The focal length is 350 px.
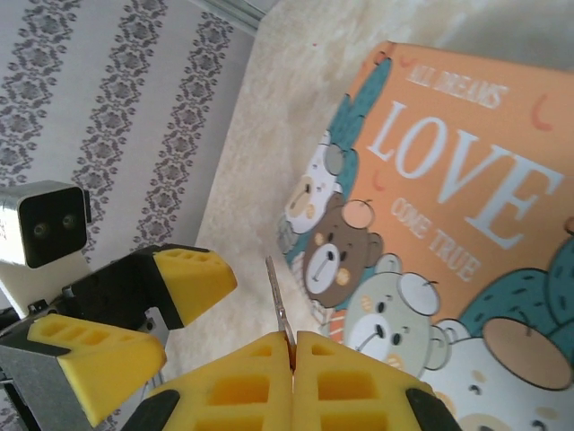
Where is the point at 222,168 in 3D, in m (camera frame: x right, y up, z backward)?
(-0.119, 0.094, -0.655)

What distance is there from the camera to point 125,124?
67.5cm

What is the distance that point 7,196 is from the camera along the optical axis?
0.616 feet

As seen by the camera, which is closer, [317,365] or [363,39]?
[317,365]

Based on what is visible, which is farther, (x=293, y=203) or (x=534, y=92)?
(x=293, y=203)

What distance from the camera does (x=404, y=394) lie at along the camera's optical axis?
62 millimetres

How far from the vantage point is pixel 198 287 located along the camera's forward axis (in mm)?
242

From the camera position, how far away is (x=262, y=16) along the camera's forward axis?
735 mm

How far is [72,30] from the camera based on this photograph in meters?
0.621

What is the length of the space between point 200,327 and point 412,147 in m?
0.469

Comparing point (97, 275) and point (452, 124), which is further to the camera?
point (97, 275)

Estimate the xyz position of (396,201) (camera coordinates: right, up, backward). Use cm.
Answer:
(4.4, 0.7, -14.2)

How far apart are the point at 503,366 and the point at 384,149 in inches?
3.80

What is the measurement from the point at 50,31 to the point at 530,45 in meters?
0.725

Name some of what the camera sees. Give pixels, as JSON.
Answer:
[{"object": "key", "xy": [280, 301]}]

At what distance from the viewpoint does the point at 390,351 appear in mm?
125

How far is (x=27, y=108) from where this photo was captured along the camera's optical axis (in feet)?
1.984

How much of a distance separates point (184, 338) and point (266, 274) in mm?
285
